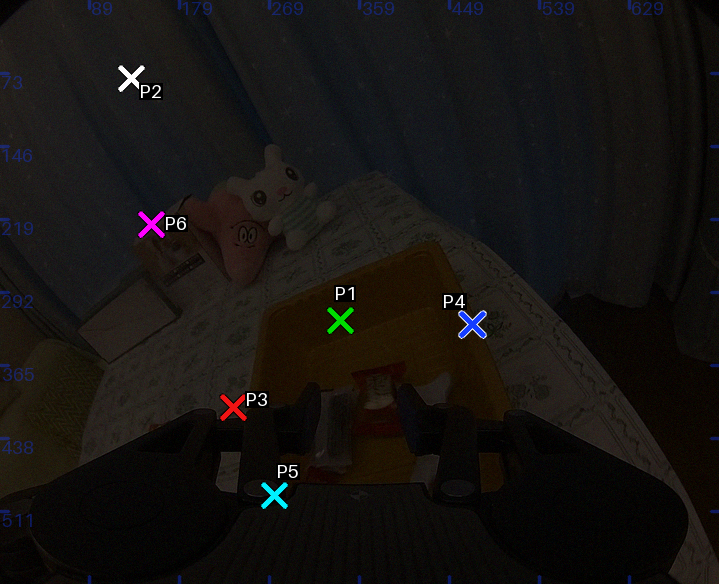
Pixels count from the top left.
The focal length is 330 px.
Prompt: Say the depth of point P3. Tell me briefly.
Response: 39.8 cm, roughly.

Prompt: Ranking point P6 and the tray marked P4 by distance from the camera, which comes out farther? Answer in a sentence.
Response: The more distant is point P6.

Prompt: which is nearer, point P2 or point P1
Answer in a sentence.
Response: That's point P1.

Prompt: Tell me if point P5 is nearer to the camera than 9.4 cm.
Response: Yes

